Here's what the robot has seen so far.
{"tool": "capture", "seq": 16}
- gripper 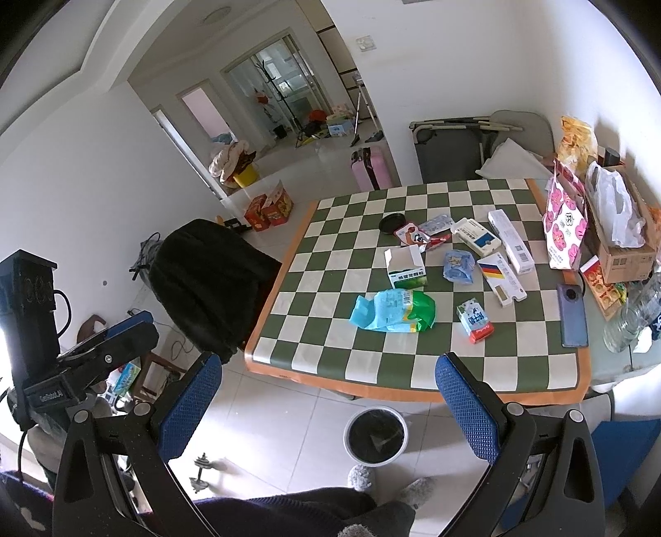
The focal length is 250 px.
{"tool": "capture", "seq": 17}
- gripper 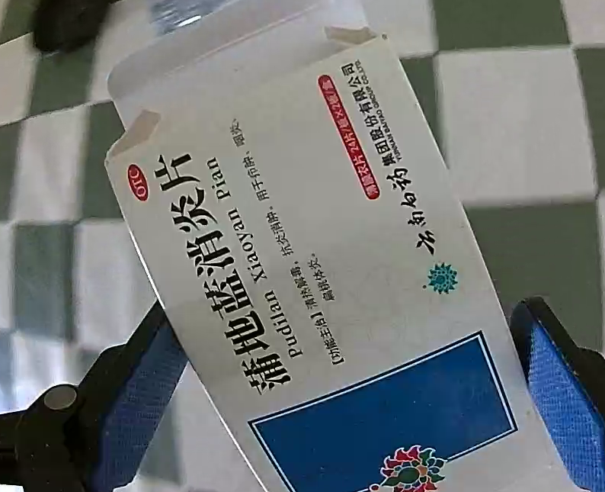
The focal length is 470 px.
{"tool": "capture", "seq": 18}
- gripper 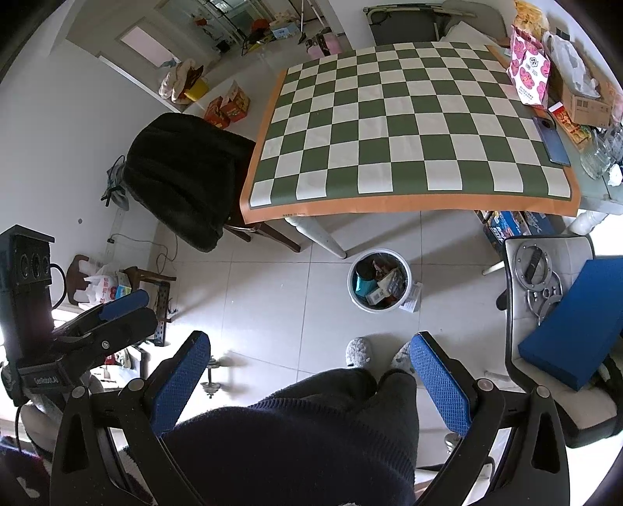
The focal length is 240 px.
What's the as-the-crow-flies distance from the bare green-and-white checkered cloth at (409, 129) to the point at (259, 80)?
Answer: approx. 2.656 m
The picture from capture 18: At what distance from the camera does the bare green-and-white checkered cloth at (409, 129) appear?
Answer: approx. 0.471 m
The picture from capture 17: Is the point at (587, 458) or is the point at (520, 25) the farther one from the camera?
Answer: the point at (520, 25)
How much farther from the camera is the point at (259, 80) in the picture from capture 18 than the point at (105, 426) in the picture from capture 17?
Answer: 2.102 m
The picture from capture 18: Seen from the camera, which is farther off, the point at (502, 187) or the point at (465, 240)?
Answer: the point at (465, 240)
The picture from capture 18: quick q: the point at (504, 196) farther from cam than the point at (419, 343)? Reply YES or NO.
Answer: YES
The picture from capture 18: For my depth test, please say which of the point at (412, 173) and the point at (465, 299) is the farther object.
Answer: the point at (465, 299)
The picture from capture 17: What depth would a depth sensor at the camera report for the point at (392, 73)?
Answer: approx. 0.091 m
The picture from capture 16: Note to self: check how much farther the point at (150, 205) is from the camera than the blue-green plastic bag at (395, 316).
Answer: approx. 1.345 m
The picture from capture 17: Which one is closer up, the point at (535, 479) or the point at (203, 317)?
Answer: the point at (203, 317)
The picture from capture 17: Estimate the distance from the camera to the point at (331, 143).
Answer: approx. 0.094 m
